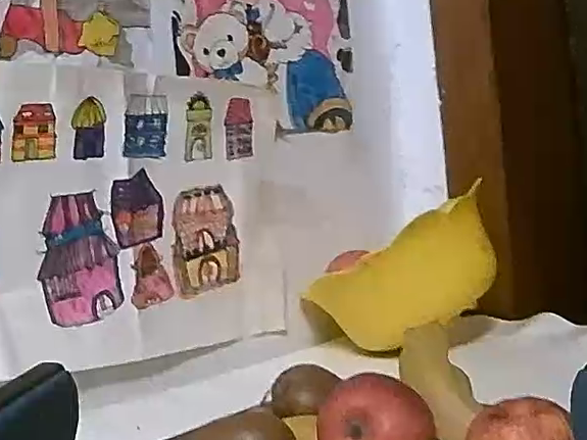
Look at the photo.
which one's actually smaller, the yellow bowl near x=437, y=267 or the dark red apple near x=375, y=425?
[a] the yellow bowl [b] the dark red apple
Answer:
[b]
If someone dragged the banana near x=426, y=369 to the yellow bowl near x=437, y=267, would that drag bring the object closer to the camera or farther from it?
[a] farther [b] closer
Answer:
[a]
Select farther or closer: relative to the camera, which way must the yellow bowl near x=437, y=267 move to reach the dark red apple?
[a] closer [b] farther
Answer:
[a]
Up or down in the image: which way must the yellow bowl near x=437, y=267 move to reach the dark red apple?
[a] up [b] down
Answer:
[b]
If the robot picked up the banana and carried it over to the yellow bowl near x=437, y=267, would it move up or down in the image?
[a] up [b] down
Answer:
[a]
